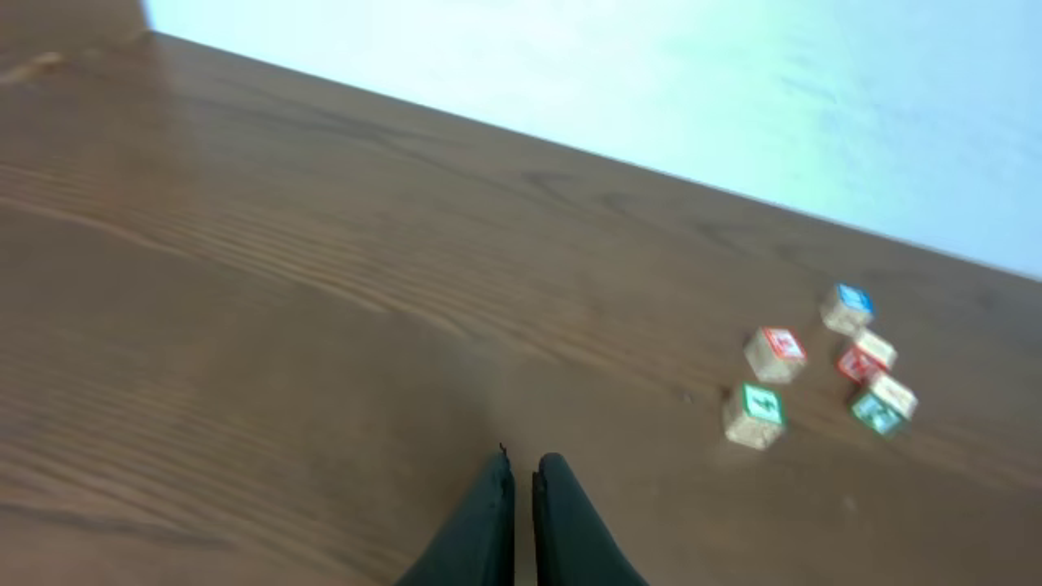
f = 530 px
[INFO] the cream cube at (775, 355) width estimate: 2 inches
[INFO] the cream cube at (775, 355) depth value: 16 inches
